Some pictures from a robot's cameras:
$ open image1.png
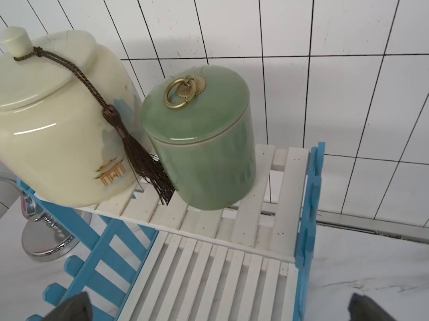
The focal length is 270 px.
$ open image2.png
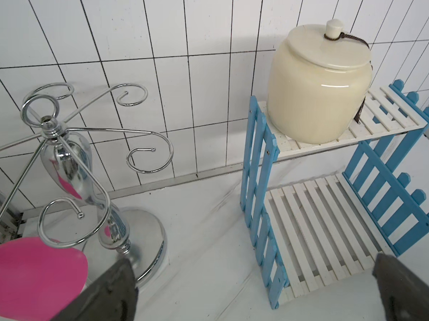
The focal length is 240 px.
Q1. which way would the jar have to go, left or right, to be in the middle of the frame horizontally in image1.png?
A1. right

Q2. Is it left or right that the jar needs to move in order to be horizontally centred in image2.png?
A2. left

